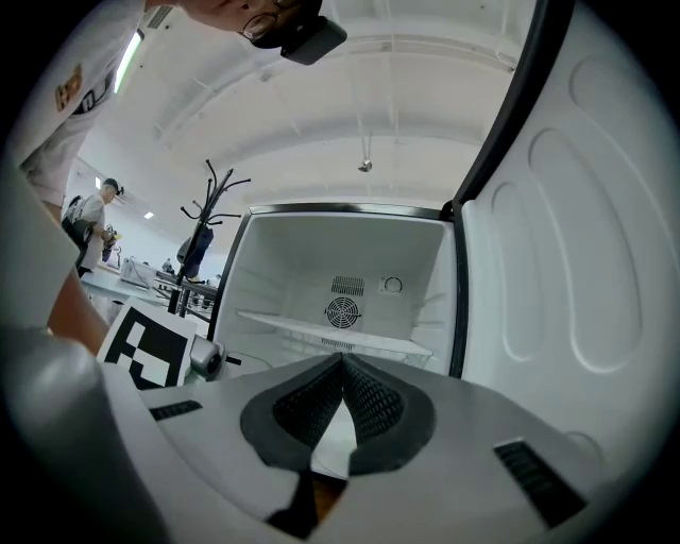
> distance the round fan vent at (342, 311) and the coat stand at (215, 196)
[a] 32.0 in
[b] 48.2 in
b
> Estimate the extra distance from the camera to the coat stand at (215, 196) compared with the surface at (471, 319).
[a] 60.8 in
[b] 31.0 in
[c] 119.3 in
b
> Give me the difference in range between the surface at (244, 189) and the round fan vent at (342, 311), the first being farther.
[a] 131.4 in
[b] 71.7 in
a
> The surface at (269, 168) vs the surface at (397, 303): is the first one nearer the camera?
[a] No
[b] Yes
a
